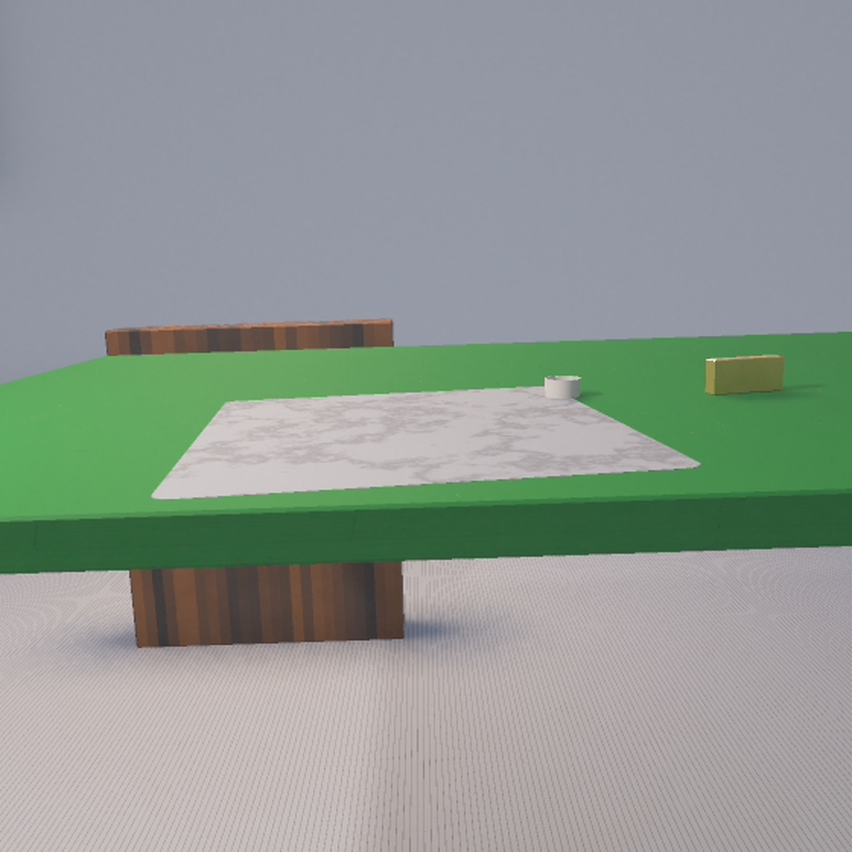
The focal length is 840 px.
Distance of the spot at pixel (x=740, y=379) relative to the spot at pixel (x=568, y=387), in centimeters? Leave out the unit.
14.7
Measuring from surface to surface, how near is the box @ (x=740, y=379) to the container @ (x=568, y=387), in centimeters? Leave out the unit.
10.7
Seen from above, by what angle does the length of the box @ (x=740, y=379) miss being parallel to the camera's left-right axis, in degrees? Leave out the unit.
12
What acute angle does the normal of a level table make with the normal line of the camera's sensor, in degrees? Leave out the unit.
80
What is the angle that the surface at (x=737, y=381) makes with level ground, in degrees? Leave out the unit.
90
